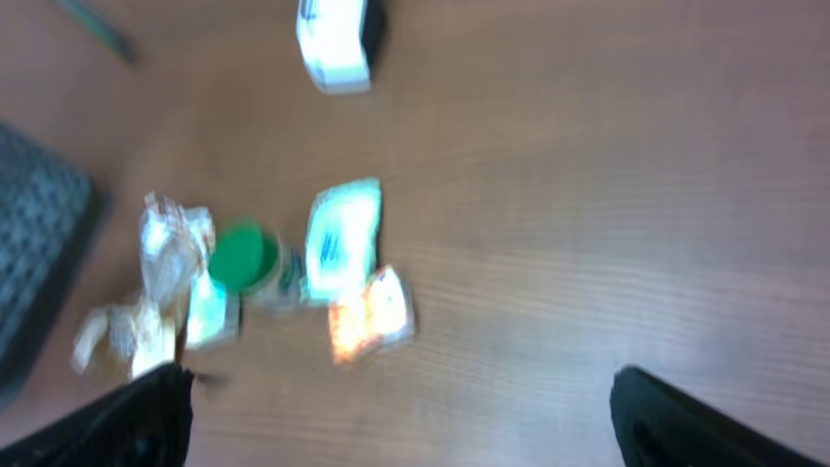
Q: What about the green-lidded jar, within 7 in of the jaw tips?
A: No
